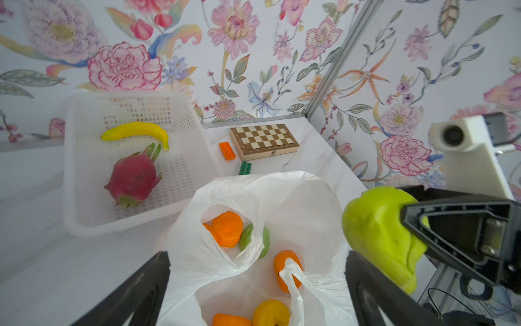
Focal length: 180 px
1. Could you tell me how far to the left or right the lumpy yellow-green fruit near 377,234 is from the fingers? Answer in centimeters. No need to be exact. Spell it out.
Right: ten centimetres.
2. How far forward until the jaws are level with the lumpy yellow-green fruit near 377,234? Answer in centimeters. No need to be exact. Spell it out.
Five centimetres.
